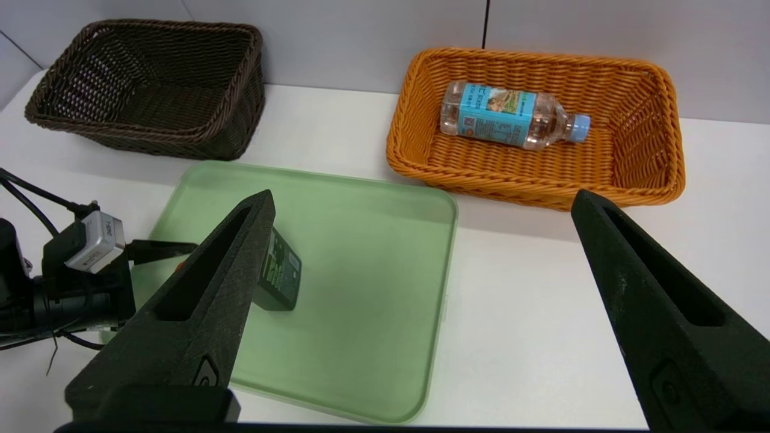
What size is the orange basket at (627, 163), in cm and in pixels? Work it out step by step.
True size ~ 29.8 cm
Edges: (392, 121), (681, 140)
Apparent size = sqrt((681 - 392)**2 + (140 - 121)**2) = 290 px
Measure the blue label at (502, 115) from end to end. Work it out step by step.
True size ~ 8.3 cm
Edges: (459, 108), (530, 120)
Apparent size = sqrt((530 - 459)**2 + (120 - 108)**2) = 72 px
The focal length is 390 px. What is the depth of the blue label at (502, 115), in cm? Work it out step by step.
Depth = focal length * true size / apparent size = 390 * 8.3 / 72 = 45.0 cm
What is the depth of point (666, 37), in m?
0.429
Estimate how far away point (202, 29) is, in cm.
53.5
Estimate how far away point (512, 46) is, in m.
0.481
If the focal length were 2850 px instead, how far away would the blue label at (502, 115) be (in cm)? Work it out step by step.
Depth = focal length * true size / apparent size = 2850 * 8.3 / 72 = 328.5 cm
